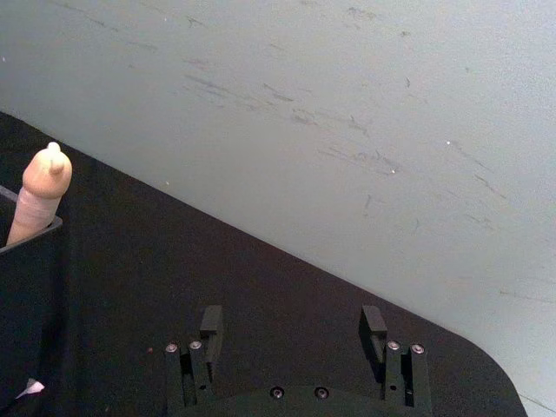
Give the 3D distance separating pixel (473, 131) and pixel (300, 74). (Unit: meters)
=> Just about 0.190 meters.
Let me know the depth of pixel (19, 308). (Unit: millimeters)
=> Approximately 165 millimeters.
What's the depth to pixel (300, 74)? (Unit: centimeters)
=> The depth is 37.6 centimeters.
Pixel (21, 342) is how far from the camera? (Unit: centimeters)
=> It's roughly 18.4 centimeters from the lens.
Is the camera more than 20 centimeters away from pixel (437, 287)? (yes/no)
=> yes
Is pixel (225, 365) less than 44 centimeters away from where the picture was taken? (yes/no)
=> yes
